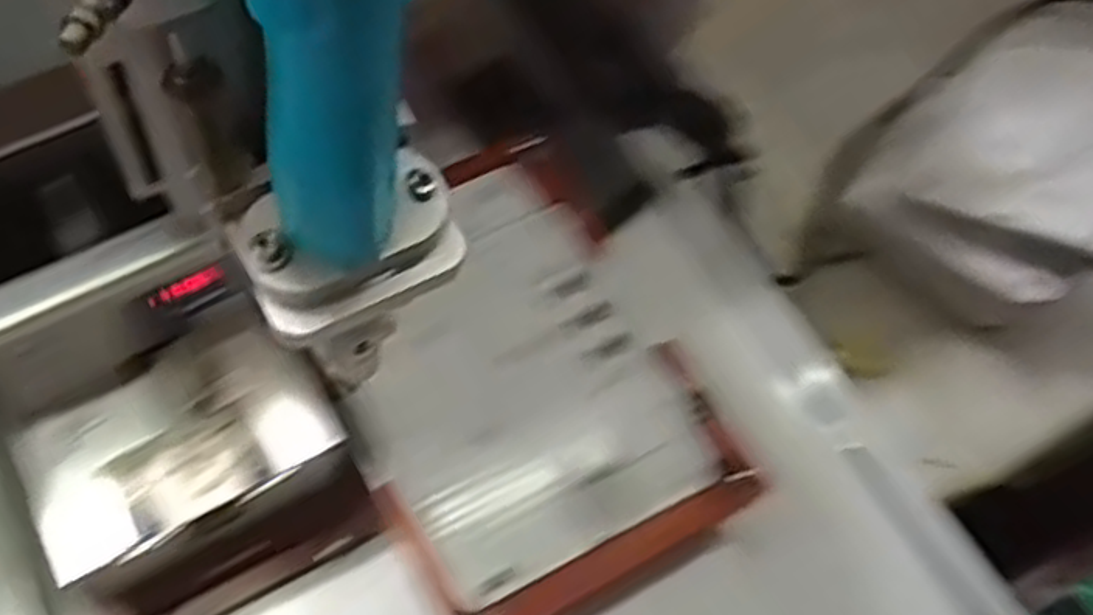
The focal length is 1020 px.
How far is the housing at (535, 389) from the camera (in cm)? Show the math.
Opposite edges: (452, 190), (660, 512)
Real size ~ 18.2 cm
Apparent size = sqrt((660 - 452)**2 + (512 - 190)**2) = 383 px
Depth = focal length * real size / apparent size = 1020 * 18.2 / 383 = 48.5 cm
